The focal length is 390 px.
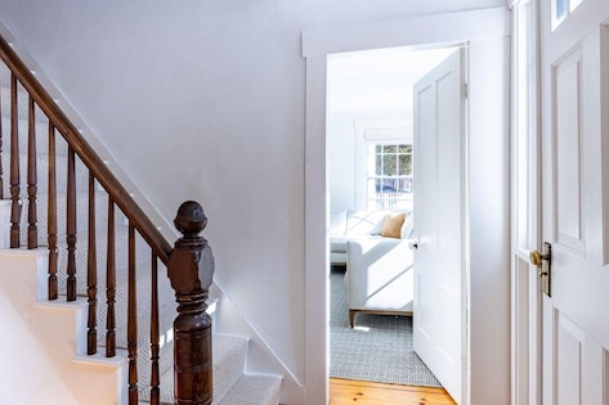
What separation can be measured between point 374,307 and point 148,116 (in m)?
2.29

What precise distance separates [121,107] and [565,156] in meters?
2.36

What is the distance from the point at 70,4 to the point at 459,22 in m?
2.37

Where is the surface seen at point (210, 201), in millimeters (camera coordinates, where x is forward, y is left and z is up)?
(2327, 553, 5)

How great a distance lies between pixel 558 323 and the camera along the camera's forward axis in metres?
1.33

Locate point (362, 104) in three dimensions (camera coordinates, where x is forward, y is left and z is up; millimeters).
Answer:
(5882, -857, 1438)

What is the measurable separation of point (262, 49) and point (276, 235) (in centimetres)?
105

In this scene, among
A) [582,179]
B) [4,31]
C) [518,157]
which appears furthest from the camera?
[4,31]

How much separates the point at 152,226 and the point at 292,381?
4.08 feet

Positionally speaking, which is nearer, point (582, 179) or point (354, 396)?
point (582, 179)

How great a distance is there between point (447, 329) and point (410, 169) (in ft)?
13.3

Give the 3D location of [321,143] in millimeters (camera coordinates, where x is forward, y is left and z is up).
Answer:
(2139, -90, 317)

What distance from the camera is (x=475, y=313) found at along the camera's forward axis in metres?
1.97

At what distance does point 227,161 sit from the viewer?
2.30 m

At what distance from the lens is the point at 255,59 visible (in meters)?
2.25

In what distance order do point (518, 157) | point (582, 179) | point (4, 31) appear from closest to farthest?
point (582, 179)
point (518, 157)
point (4, 31)

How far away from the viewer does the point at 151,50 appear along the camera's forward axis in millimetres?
2423

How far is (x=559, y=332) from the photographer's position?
4.33 ft

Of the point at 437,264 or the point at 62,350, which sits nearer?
the point at 62,350

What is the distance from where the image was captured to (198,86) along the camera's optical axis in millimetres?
2346

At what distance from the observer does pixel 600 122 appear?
1012 millimetres

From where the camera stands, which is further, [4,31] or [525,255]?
[4,31]

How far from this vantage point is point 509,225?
194cm
